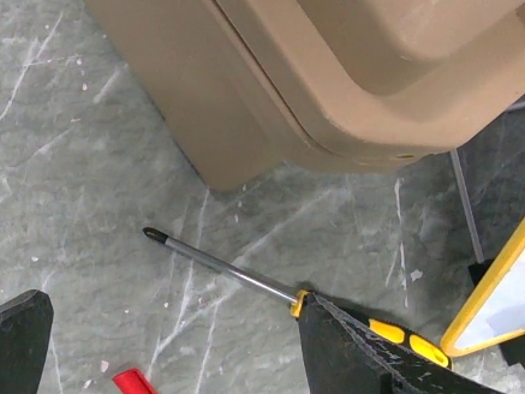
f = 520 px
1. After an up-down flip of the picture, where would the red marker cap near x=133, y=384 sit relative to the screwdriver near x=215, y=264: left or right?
left
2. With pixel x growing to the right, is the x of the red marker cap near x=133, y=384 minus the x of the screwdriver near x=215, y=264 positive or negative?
negative
